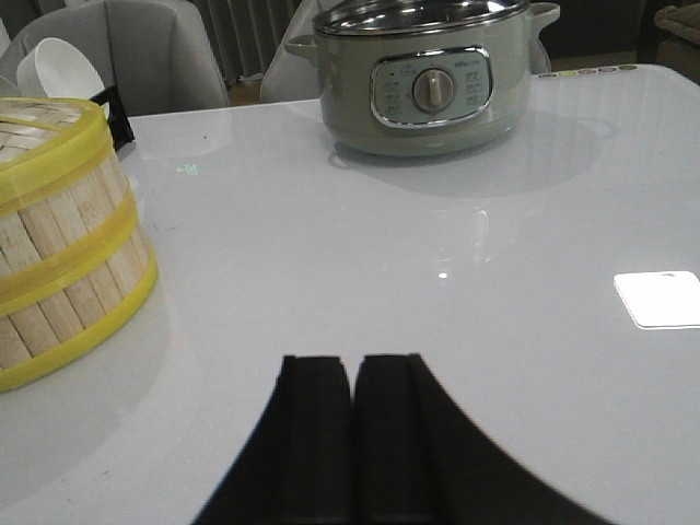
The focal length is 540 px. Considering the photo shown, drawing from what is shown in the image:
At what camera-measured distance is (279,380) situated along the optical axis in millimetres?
103

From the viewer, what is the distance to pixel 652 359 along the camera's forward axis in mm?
321

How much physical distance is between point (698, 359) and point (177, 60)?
0.898 meters

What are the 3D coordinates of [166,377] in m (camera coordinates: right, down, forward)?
(-0.119, 0.085, 0.357)

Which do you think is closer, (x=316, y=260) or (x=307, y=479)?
(x=307, y=479)

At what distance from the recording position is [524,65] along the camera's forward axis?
573 mm

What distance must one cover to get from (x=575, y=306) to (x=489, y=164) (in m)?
0.244

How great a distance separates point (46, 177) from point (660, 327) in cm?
39.8

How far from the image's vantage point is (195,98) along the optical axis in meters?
0.925

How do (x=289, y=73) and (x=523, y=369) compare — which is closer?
(x=523, y=369)

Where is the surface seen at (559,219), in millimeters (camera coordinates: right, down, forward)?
(182, -26, 463)

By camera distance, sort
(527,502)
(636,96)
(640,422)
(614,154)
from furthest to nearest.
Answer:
(636,96), (614,154), (640,422), (527,502)

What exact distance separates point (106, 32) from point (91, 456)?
3.057 feet

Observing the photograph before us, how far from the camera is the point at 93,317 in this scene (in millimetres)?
389

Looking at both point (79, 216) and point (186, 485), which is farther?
point (79, 216)

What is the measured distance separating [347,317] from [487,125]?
0.968ft

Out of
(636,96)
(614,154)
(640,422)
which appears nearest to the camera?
(640,422)

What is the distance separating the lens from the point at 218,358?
36.7cm

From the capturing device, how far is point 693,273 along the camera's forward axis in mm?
381

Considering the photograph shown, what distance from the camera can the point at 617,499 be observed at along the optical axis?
25.2cm

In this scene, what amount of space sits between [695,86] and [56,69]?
82.8 centimetres

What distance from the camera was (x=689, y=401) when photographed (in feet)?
0.959

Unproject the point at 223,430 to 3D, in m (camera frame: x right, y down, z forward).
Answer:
(-0.071, 0.105, 0.314)
